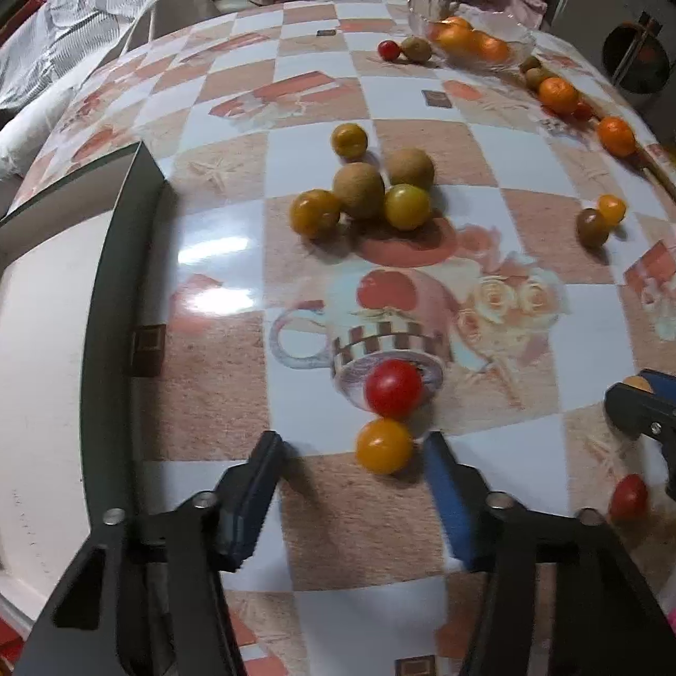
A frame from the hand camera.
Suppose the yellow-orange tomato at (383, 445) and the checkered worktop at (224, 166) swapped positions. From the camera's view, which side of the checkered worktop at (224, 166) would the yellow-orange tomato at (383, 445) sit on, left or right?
Left
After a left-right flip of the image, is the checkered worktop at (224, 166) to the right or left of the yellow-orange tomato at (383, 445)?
Right
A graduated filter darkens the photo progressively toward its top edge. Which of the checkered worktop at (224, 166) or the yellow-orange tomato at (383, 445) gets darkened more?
The checkered worktop
